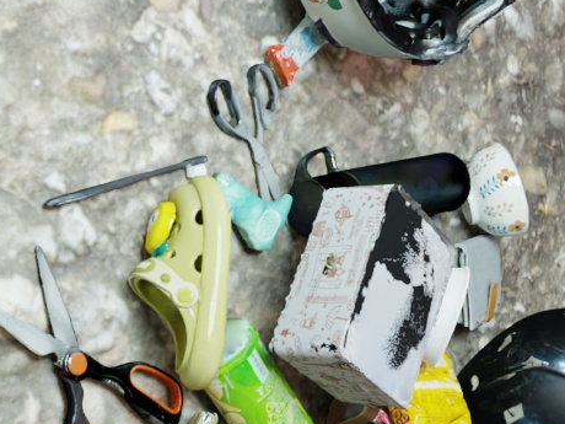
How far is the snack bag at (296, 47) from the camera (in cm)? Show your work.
Edge pixels: (273, 71), (321, 32)
Actual size parallel to the image plane ≈ 6.1 cm
Size in the image = √((321 − 273)² + (71 − 32)²) = 62 px
Focal length ≈ 1130 px
Depth = focal length × actual size / size in the image = 1130 × 6.1 / 62 = 111.2 cm
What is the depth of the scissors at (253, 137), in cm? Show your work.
Edge pixels: (247, 69), (280, 224)
Actual size parallel to the image plane ≈ 15.2 cm
Size in the image = √((280 − 247)² + (224 − 69)²) = 158 px
Depth = focal length × actual size / size in the image = 1130 × 15.2 / 158 = 108.7 cm
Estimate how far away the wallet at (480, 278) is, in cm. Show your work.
Edge pixels: (477, 235), (482, 325)
Actual size parallel to the image plane ≈ 10.8 cm
Size in the image = √((482 − 477)² + (325 − 235)²) = 90 px
Depth = focal length × actual size / size in the image = 1130 × 10.8 / 90 = 135.6 cm
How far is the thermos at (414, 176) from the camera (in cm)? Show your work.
Edge pixels: (290, 194), (467, 168)
Actual size parallel to the image plane ≈ 18.9 cm
Size in the image = √((467 − 290)² + (194 − 168)²) = 179 px
Depth = focal length × actual size / size in the image = 1130 × 18.9 / 179 = 119.3 cm
